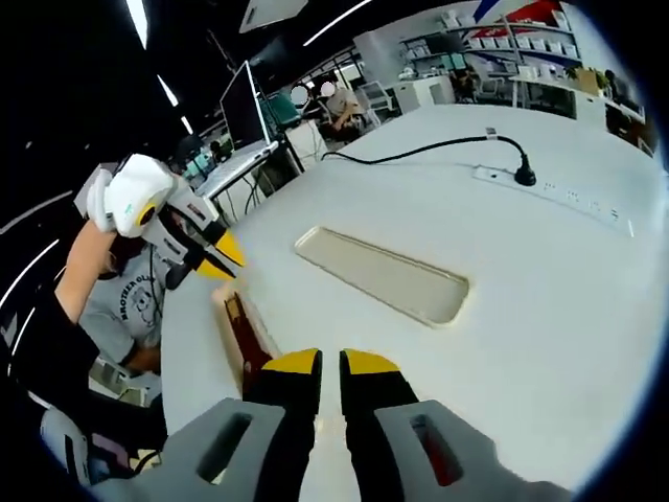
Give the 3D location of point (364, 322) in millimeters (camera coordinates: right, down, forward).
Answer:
(22, 51, 148)

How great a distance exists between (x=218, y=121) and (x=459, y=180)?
4.73m

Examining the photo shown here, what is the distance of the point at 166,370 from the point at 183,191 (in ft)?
0.72

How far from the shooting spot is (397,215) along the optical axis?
22.1 cm

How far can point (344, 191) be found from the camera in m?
0.31

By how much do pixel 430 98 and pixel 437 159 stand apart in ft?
10.11

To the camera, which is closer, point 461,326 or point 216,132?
point 461,326

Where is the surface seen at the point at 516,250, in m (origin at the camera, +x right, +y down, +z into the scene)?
(0.144, 0.000, 0.128)

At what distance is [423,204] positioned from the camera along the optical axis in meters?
0.22

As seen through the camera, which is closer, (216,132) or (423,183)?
(423,183)

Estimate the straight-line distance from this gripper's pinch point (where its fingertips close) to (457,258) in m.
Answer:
0.10

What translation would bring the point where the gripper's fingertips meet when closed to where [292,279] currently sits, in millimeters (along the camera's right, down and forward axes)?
(-52, -26, 87)

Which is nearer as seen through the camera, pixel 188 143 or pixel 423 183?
pixel 423 183

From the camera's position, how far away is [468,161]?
0.25 metres

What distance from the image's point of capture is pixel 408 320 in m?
0.14

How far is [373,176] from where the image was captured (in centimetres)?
31.3

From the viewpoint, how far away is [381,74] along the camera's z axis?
3373mm

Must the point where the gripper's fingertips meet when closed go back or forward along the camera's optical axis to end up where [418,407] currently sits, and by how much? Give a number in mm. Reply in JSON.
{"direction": "back", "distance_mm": 73}

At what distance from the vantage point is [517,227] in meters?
0.14

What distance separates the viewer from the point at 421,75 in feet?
7.94

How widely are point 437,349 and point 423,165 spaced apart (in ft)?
0.85

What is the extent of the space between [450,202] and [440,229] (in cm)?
4.5

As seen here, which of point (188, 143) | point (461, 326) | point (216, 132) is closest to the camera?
point (461, 326)

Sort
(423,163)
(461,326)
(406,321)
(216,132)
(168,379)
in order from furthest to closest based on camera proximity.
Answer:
(216,132)
(423,163)
(168,379)
(406,321)
(461,326)

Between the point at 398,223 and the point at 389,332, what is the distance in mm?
115

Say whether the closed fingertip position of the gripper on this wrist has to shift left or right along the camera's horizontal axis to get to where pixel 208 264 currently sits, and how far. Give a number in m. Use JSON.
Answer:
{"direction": "left", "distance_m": 0.155}

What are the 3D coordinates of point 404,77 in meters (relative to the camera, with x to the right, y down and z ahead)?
(1.185, -2.872, 2.699)
